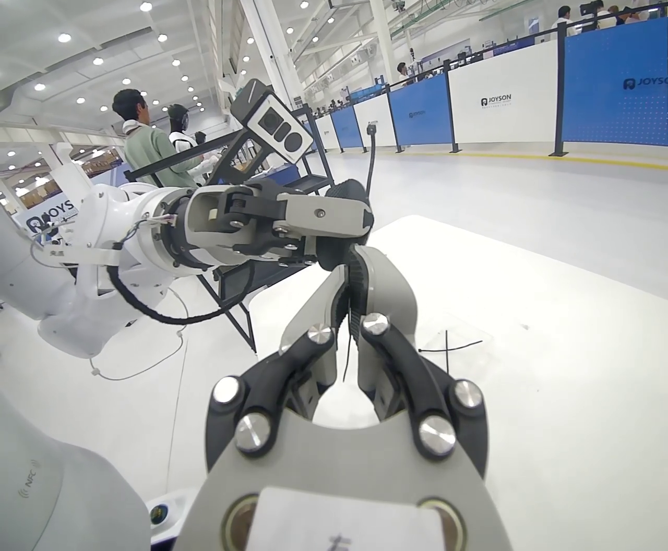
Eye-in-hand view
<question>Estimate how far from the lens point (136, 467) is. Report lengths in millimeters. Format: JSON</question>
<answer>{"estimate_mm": 1167}</answer>
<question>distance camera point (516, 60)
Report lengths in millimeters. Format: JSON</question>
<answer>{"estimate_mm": 2260}</answer>
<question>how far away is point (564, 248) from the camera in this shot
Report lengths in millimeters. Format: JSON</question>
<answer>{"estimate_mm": 1419}</answer>
